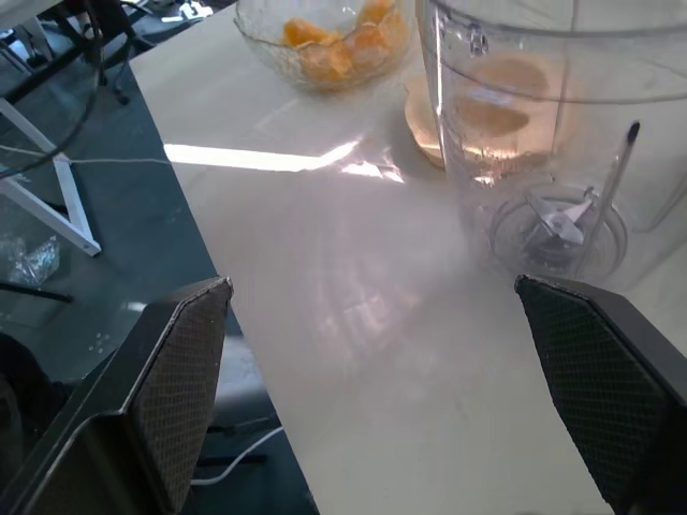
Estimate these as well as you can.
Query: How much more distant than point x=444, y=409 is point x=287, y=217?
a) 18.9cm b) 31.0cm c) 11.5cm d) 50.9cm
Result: c
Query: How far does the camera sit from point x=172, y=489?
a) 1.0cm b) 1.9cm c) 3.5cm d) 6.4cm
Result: d
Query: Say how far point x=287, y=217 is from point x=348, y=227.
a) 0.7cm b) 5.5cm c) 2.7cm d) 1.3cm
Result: b
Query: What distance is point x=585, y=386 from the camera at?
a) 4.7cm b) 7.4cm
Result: b
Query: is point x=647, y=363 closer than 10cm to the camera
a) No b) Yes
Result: b
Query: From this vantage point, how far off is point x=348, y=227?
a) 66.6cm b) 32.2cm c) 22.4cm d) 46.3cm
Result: b
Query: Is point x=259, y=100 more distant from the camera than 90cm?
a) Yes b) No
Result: b
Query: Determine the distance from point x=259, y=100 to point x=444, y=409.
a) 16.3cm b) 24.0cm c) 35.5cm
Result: c
